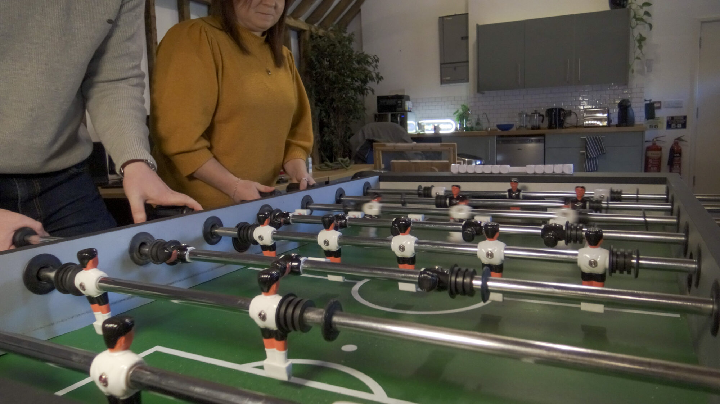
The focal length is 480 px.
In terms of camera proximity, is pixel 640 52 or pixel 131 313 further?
pixel 640 52

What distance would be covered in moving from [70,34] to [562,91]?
252 inches

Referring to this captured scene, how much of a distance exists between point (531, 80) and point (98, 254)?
6.18 metres

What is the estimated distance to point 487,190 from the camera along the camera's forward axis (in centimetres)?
177

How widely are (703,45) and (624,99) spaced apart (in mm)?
1029

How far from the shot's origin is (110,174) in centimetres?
327

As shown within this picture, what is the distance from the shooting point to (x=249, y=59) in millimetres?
1576

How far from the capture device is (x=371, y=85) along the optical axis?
7.52m

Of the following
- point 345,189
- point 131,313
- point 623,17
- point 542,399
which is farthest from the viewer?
point 623,17

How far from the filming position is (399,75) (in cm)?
733

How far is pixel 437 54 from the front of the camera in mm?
7074

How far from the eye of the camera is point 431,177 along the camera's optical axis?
184 centimetres

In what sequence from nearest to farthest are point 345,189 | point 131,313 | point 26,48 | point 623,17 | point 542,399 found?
point 542,399, point 131,313, point 26,48, point 345,189, point 623,17

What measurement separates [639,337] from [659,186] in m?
1.13

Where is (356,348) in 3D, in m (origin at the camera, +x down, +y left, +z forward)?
(0.20, 0.00, 0.65)

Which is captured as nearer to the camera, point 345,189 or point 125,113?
point 125,113

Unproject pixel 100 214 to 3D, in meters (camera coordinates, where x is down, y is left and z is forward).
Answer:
(0.03, 0.69, 1.29)

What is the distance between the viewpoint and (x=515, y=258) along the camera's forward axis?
34.2 inches

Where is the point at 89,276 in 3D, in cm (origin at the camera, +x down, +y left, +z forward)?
(11, 40, 71)

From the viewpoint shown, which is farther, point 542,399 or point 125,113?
point 125,113

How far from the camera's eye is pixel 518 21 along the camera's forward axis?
20.2 ft

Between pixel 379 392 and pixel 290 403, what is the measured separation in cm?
20

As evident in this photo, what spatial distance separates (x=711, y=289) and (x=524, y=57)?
613cm
